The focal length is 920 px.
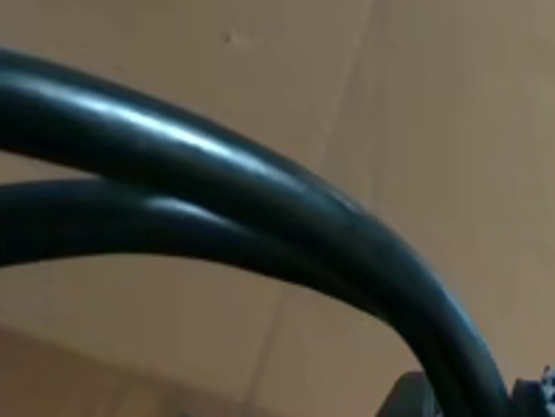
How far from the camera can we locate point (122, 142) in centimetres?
6.3

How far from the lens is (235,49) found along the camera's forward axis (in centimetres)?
89.6

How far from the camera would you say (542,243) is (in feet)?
2.91

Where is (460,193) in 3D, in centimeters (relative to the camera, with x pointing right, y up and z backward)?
(17.9, 1.4, -88.9)

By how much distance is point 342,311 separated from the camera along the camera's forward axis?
95.5cm

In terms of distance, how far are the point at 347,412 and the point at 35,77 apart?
95.7 cm

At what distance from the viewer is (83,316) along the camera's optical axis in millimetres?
1016

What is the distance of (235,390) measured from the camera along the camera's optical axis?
100.7cm

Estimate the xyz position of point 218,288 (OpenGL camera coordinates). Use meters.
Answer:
(-0.053, -0.078, -0.974)

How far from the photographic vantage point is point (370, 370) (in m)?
0.97

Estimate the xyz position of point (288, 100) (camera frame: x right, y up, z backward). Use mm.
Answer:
(13, 105, -899)

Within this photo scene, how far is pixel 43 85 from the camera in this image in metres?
0.06

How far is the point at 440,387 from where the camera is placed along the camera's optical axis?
0.08 metres
